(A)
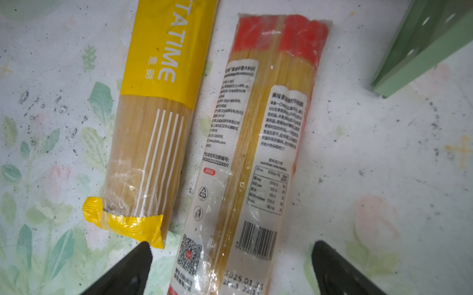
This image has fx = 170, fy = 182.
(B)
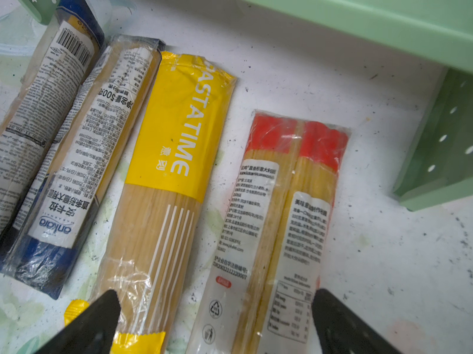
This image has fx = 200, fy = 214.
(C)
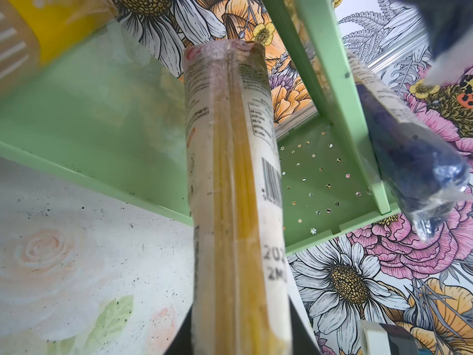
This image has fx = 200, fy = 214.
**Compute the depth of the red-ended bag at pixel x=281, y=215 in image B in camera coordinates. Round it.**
16 cm

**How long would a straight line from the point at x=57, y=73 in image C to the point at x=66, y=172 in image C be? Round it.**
7 cm

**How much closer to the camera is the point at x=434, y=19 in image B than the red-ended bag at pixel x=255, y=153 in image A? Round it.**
5 cm

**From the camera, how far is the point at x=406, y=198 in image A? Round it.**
14 cm

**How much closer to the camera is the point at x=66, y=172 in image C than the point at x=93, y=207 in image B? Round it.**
6 cm

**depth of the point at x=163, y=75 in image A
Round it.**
16 cm

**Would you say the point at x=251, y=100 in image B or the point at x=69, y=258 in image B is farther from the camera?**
the point at x=251, y=100 in image B

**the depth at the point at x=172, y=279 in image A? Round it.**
14 cm

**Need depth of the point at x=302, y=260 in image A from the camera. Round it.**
15 cm

